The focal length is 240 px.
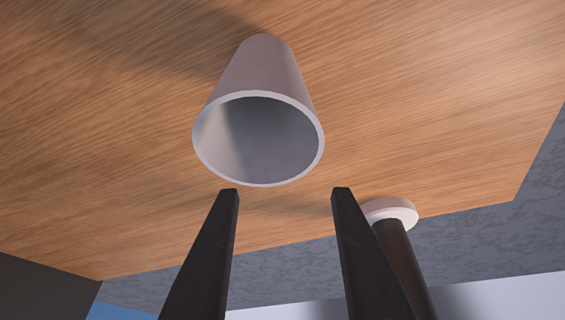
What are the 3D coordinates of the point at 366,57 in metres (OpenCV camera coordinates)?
(0.066, -0.081, 0.187)

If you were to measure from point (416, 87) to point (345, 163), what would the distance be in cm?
10.7

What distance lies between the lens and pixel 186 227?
15.17 inches

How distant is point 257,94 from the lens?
0.103 metres

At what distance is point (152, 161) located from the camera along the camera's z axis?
0.270 metres

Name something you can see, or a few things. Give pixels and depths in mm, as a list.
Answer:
- cup (257,123): 180 mm

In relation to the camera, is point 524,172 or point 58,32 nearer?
point 58,32

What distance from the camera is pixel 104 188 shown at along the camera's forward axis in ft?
1.004

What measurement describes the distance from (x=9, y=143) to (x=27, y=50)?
0.428 ft

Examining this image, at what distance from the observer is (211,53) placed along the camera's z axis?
0.183 metres

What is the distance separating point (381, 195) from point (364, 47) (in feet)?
0.694

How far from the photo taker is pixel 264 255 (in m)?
2.628

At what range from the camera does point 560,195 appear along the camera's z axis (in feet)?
6.094

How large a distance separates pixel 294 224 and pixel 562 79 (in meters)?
0.333

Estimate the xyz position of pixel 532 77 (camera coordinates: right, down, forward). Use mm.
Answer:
(212, -70, 202)

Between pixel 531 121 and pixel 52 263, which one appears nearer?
pixel 531 121

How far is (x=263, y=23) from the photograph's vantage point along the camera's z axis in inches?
6.62

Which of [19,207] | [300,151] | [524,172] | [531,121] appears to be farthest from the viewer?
[19,207]
